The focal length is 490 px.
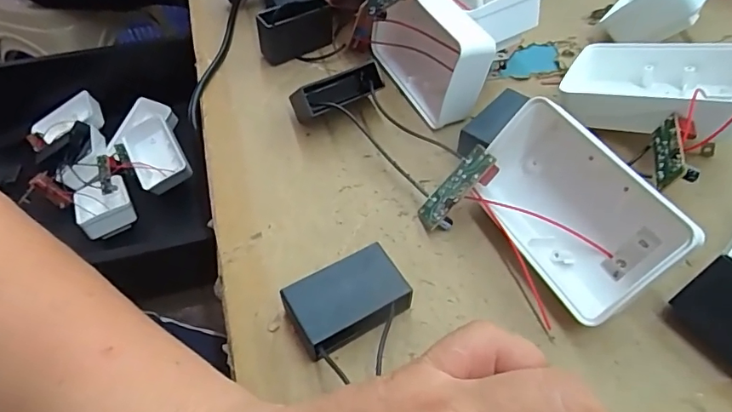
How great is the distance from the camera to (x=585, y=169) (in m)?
0.223

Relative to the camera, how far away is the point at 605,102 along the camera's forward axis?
0.845 ft

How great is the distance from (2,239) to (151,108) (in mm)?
473

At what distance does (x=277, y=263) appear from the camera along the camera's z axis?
22.8cm

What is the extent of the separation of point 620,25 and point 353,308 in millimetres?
261

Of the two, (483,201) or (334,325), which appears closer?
(334,325)

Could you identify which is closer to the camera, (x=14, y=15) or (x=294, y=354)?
(x=294, y=354)

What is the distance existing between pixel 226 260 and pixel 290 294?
1.93 inches

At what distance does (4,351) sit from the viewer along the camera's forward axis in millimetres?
163

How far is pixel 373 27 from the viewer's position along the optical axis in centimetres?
30.1

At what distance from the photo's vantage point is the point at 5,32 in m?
1.000

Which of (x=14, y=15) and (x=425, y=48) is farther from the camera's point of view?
(x=14, y=15)

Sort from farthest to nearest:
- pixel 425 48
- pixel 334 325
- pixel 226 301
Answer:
pixel 425 48 > pixel 226 301 > pixel 334 325

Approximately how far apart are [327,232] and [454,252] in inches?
2.46

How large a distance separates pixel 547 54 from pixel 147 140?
48.7cm

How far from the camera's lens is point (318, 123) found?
0.937ft

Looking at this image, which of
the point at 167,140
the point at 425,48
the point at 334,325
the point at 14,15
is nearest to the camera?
the point at 334,325

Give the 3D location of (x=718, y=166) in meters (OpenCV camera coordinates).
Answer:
(0.191, -0.021, 0.263)

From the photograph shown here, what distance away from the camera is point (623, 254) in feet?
0.686

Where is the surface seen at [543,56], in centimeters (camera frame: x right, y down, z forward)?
(12.2, -10.3, 33.4)

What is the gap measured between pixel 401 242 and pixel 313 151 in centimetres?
7.8

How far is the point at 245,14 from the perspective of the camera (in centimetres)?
36.8

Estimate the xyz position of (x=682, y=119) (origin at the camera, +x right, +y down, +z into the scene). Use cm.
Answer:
(15.5, -4.2, 23.9)
